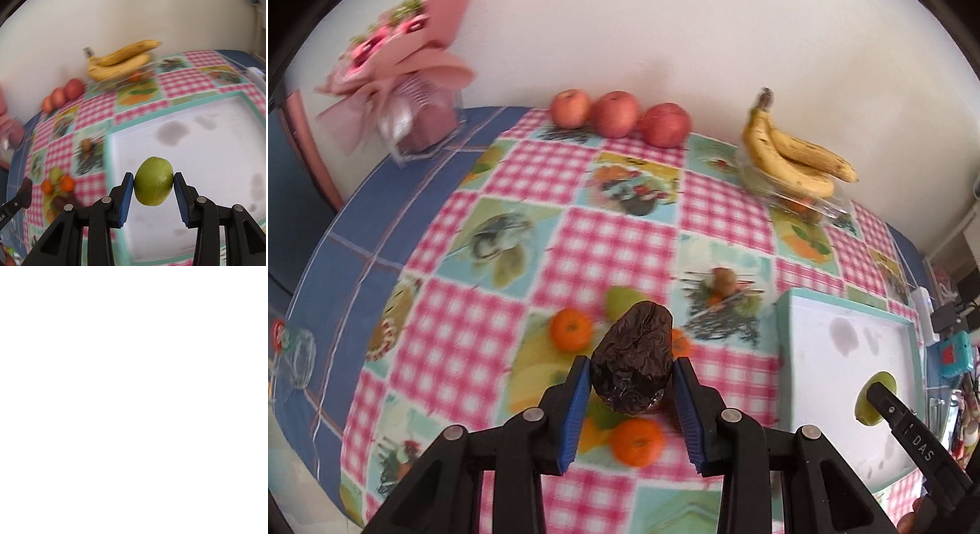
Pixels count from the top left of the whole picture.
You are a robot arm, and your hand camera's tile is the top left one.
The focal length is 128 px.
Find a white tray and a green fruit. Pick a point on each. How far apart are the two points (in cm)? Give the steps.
White tray: pixel (215, 133), depth ≈ 20.3 cm
Green fruit: pixel (154, 181), depth ≈ 10.3 cm
Difference in the image plane ≈ 11.9 cm
Depth difference = 20.3 − 10.3 = 10.0 cm
Distance = √(difference in the image plane² + depth difference²) = √(11.9² + 10.0²) = 15.5 cm
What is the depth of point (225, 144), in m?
0.190
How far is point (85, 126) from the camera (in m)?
0.280
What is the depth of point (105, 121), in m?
0.270
